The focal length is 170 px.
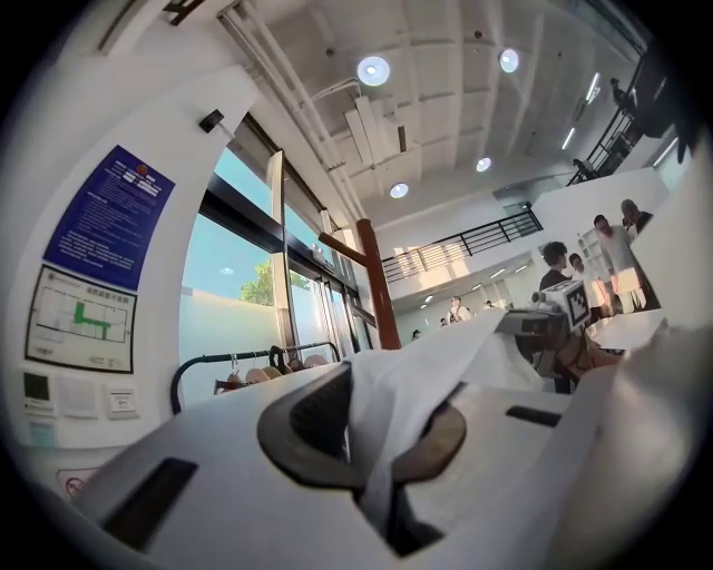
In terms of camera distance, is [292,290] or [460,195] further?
[460,195]

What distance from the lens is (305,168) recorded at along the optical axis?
282.6cm

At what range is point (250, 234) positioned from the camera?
4.111 feet

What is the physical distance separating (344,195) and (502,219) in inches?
207.22

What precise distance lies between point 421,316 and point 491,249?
318.6 cm

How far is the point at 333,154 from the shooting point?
287.0cm

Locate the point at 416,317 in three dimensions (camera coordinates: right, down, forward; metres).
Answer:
(2.129, 1.230, 5.552)

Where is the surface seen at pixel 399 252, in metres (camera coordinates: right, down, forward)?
(1.439, -0.971, 5.243)

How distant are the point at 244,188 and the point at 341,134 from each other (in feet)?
10.257

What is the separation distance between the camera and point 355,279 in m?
4.300

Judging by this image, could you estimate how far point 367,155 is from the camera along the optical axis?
11.589ft

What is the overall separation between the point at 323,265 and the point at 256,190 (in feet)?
4.195

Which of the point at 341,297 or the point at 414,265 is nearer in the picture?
the point at 341,297

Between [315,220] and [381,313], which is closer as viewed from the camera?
[381,313]

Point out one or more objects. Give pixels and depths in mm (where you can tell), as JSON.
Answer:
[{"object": "white cloth", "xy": [390, 418]}, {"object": "peg", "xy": [373, 293], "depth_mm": 265}]

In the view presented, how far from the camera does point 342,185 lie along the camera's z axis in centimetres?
359.5

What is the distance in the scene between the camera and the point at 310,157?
8.777 ft

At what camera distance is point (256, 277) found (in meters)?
1.256
